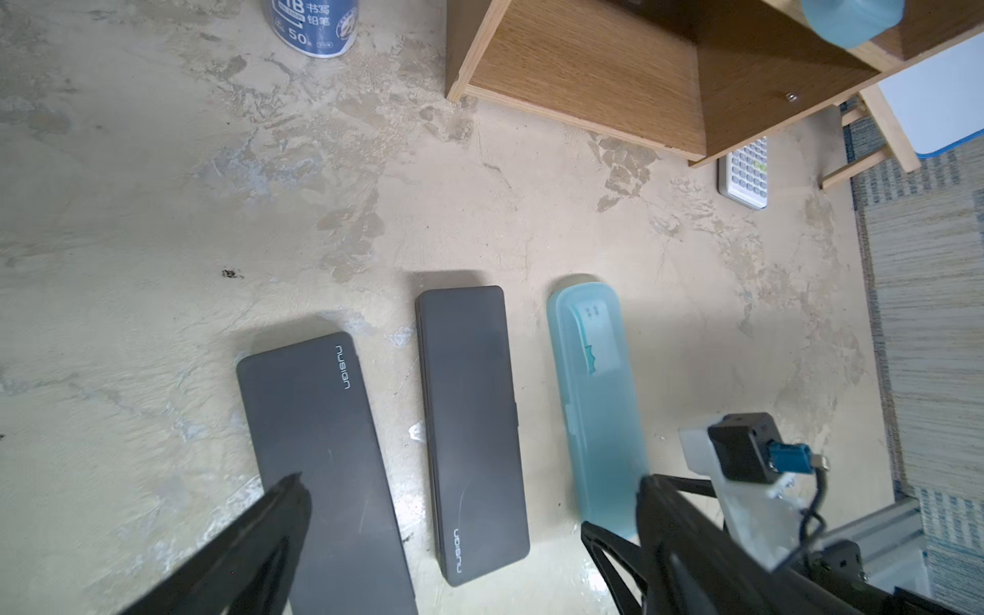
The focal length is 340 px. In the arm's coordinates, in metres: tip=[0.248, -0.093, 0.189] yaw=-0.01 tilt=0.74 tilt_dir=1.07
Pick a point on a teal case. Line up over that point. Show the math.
Teal case: pixel (606, 443)
Going straight down, the gripper lands at: (382, 411)
Gap right in the image ≈ 0.191 m
Gap up in the image ≈ -0.033 m
Image right, in the arm's axes = (cos(yaw), sin(yaw)) = (cos(-0.01), sin(-0.01)) = (1.000, -0.010)
Image up, in the arm's axes = (-sin(yaw), cos(yaw)) = (0.010, 1.000)
Move = gap right * image right + gap up * image up = 0.191 * (1.000, -0.010) + (-0.033) * (0.010, 1.000) = (0.191, -0.035) m
New position = tip + move = (0.248, -0.093) + (0.191, -0.035) = (0.439, -0.128) m
Distance to move = sqrt(0.191^2 + (-0.035)^2) = 0.194 m
Lined up to begin with (within 0.02 m)? 0.194 >= 0.02, so no
